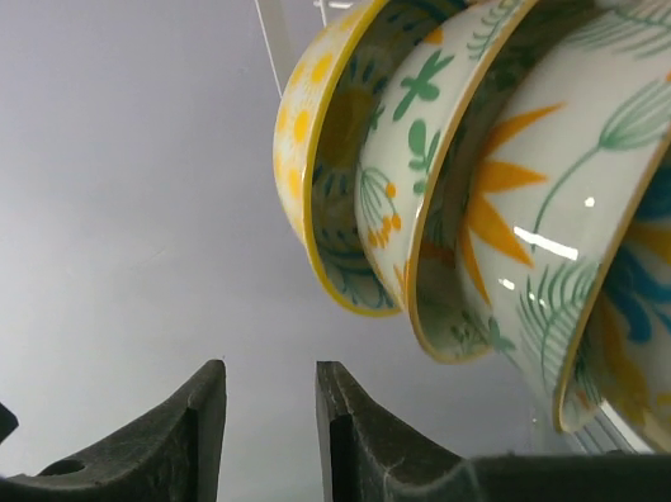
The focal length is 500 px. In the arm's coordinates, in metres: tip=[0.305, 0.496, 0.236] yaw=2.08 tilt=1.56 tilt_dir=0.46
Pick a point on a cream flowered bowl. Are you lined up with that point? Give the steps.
Cream flowered bowl: at (580, 138)
Where the gripper would land if it went straight down: (438, 344)
Gap right in the picture ≈ -0.061 m (as if seen from straight overhead; perspective puts the point's pixel right of the landing spot)
Gap up in the picture ≈ 0.002 m
Picture right, in the arm's axes = (cos(yaw), sin(yaw)) = (cos(2.08), sin(2.08)) = (-0.487, 0.873)
Picture up, in the arm's axes = (-sin(yaw), cos(yaw)) = (-0.873, -0.487)
Move = gap right × picture right + gap up × picture up = -0.061 × (-0.487, 0.873) + 0.002 × (-0.873, -0.487) = (0.028, -0.054) m
New position = tip + move = (0.305, 0.496) + (0.028, -0.054) = (0.333, 0.442) m
Length of the move = √(0.028² + (-0.054)²) = 0.061 m
Lined up (within 0.02 m)? 0.061 ≥ 0.02, so no
